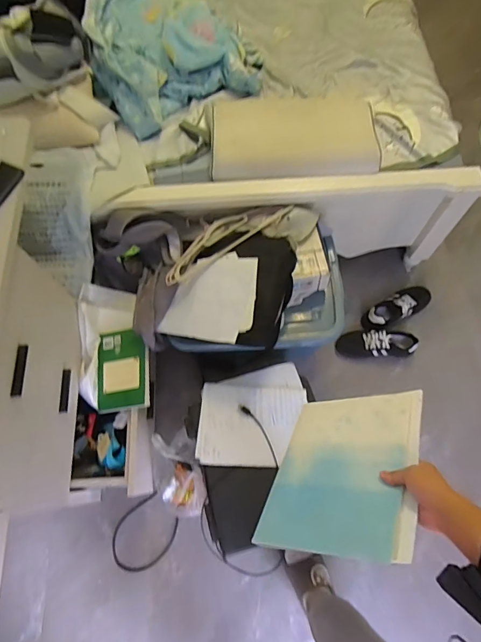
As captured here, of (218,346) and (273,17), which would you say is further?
(273,17)

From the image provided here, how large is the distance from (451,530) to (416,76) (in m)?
1.311

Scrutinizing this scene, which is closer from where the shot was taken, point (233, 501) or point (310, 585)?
point (233, 501)

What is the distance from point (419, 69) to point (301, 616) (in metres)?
1.765

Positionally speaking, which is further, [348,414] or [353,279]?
[353,279]

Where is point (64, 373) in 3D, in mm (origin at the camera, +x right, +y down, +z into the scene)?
(-480, 143, 1074)

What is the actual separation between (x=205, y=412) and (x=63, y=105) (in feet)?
3.330

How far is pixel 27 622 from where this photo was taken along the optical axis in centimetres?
120.4

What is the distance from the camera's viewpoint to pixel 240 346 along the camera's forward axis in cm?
105.0

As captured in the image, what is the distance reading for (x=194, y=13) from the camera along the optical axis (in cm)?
126.2

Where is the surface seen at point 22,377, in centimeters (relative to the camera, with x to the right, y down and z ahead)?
(-48.2, 12.5, 86.8)

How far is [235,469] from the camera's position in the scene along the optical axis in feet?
3.563

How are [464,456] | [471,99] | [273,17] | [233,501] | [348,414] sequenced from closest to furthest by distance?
[348,414] < [233,501] < [464,456] < [273,17] < [471,99]

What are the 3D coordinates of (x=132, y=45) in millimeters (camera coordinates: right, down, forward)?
(-363, -922, 1317)

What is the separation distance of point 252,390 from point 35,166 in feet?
3.075

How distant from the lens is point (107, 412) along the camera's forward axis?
1.211 m

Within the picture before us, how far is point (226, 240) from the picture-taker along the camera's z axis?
115.0 centimetres

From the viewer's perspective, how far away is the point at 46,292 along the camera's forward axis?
1010 millimetres

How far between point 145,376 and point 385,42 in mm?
1387

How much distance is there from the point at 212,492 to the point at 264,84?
1.272 meters

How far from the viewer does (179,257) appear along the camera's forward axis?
115.3 cm

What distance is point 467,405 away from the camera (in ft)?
4.480

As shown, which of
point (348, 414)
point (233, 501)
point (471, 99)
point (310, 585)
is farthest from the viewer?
point (471, 99)
